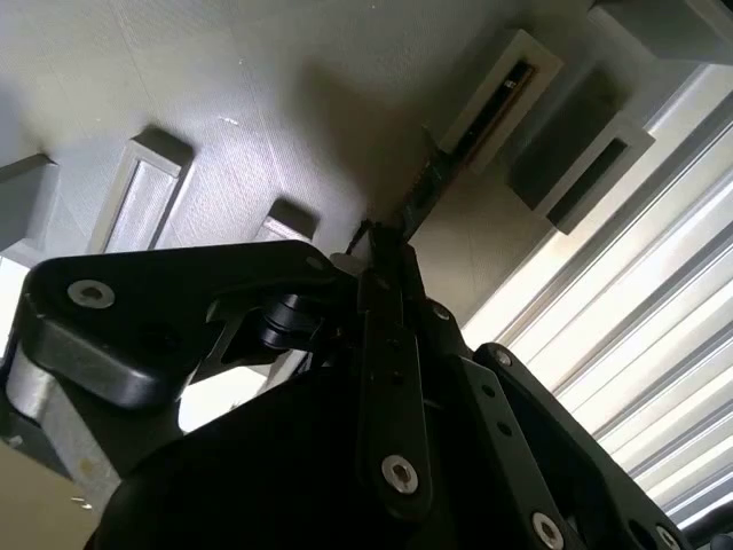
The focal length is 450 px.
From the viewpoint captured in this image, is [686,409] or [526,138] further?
[686,409]

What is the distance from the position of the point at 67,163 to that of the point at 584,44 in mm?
166

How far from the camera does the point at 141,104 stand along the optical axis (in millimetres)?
138

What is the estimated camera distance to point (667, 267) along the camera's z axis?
17.7cm

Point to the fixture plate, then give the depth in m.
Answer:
[286, 103], 0.139 m

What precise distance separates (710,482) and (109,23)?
1.114 feet

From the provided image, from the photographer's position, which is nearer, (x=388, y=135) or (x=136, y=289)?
(x=136, y=289)

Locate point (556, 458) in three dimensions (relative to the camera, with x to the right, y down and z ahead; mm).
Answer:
(39, 38, 92)

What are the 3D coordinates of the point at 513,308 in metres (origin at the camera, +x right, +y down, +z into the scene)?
(0.061, 0.014, 0.187)

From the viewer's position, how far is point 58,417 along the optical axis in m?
0.066

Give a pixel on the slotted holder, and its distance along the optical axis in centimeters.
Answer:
(515, 69), 12.1 centimeters

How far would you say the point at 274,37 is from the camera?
0.427 ft

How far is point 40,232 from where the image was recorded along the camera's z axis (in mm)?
159

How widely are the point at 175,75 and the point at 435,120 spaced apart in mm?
80

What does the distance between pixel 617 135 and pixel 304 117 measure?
9.1cm

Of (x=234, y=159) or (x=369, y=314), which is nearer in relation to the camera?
(x=369, y=314)

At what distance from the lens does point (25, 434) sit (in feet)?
0.237

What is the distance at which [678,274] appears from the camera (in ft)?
0.587

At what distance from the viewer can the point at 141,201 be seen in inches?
5.75
